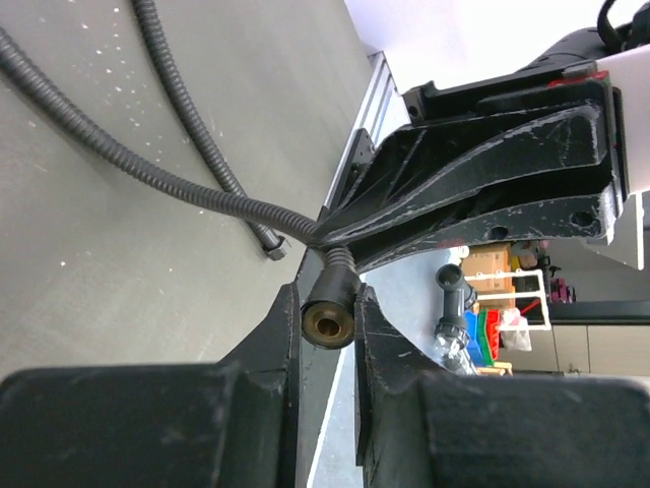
Input: Identify the one closer to the camera: pixel (85, 297) or pixel (606, 325).
Output: Should be pixel (85, 297).
Input: Say whether pixel (598, 189) sits closer to the lens than the hose seen at (203, 193) does. Reply YES or NO.
Output: YES
Input: what depth is pixel (50, 254) at
Output: I'd say 21.9 centimetres.
Input: Find the depth of pixel (381, 228).
Output: Maybe 17.6 centimetres.
Input: How far away does pixel (23, 48) sit from the point where this was shot?
Output: Pixel (23, 48) sits about 21.7 centimetres away.
Input: Distance of pixel (42, 218) from camera < 16 centimetres? Reply YES or NO.
Output: NO
Input: What is the true 3D distance from pixel (381, 228) to the hose seen at (203, 193)?
Output: Around 10.5 centimetres.
